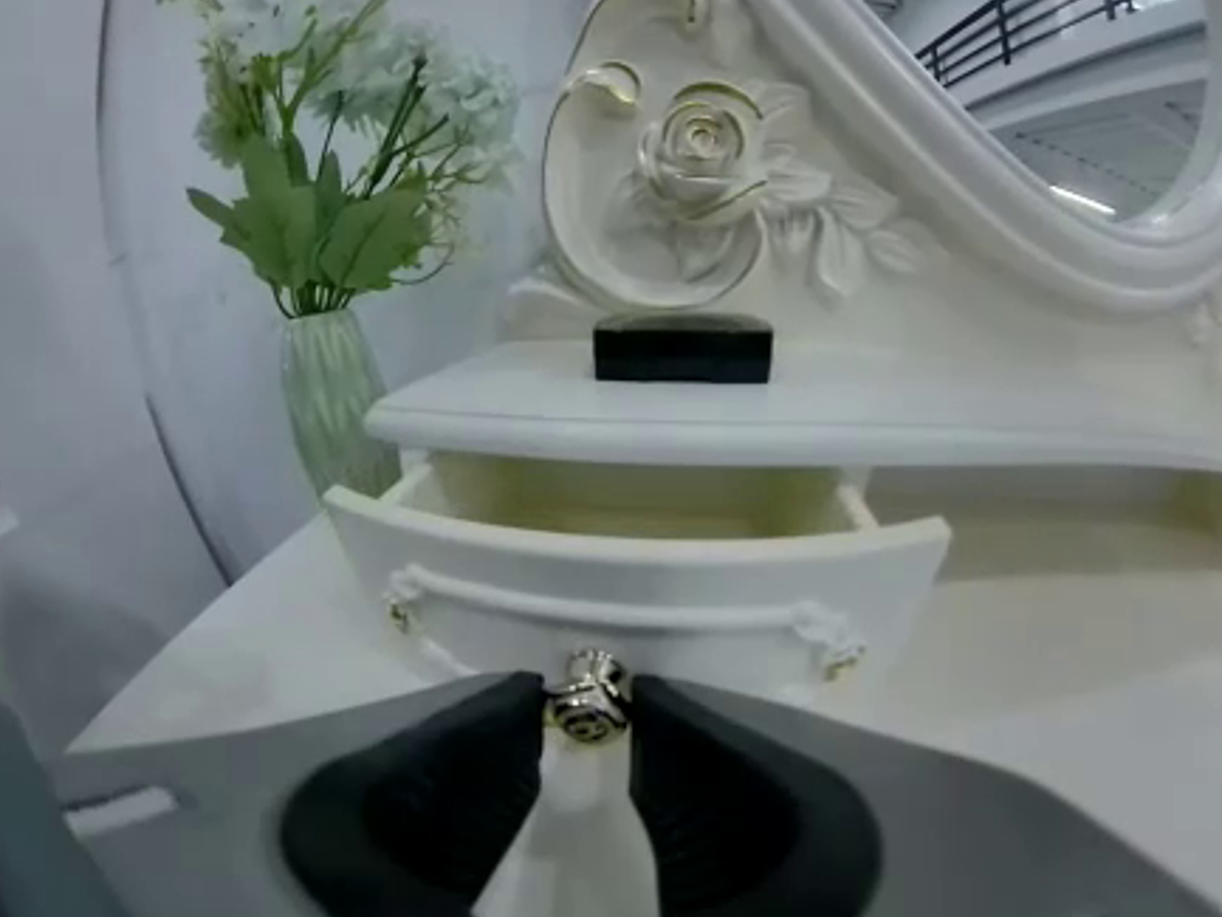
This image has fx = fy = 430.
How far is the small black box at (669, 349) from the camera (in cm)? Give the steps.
Real size ≈ 6.4 cm
Edge pixels: (593, 348), (771, 351)
Size in the image = √((771 − 593)² + (351 − 348)²) = 178 px
Depth = focal length × real size / size in the image = 430 × 6.4 / 178 = 15.5 cm
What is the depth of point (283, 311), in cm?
18.9
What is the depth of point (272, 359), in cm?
38.1
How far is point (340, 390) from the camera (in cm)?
19.9
